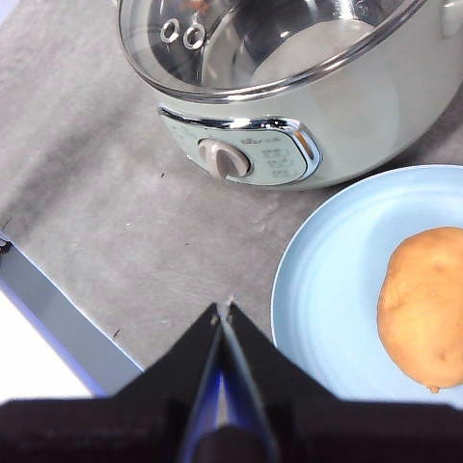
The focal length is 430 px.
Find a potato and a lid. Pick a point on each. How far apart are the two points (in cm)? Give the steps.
Potato: pixel (437, 294), depth: about 24.1 cm
Lid: pixel (225, 50), depth: about 40.3 cm
Gap across the image: about 23.2 cm
Depth gap = 40.3 - 24.1 = 16.2 cm
Total distance = sqrt(gap across the image^2 + depth gap^2) = sqrt(23.2^2 + 16.2^2) = 28.3 cm
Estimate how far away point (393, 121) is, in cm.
28.4
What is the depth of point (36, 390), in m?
0.405
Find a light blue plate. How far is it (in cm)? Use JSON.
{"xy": [334, 262], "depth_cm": 32.8}
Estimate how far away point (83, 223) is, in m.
0.462
